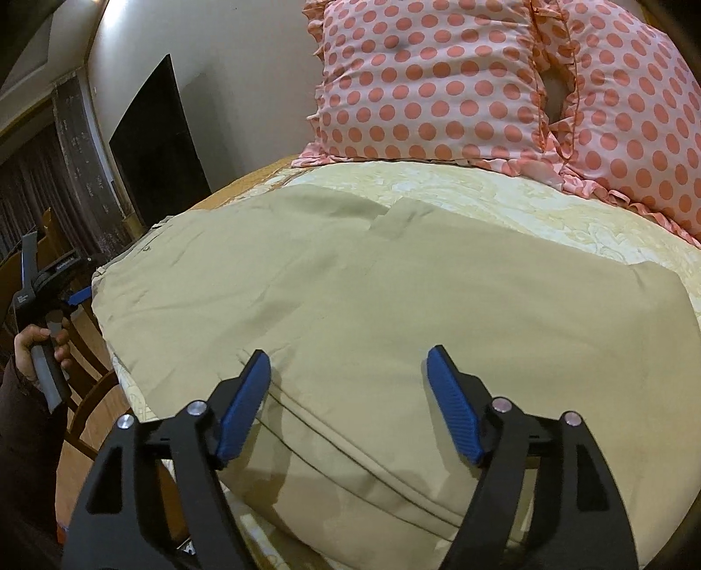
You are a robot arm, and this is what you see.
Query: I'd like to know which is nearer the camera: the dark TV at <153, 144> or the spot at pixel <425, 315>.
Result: The spot at pixel <425, 315>
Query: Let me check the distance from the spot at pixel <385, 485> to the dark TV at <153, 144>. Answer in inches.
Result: 42.2 in
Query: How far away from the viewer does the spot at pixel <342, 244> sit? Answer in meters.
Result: 0.209 m
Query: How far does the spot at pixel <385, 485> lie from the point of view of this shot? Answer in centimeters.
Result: 8.0 cm
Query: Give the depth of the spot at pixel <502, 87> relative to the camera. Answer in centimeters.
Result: 26.3 cm
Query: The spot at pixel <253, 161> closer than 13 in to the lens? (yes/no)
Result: No
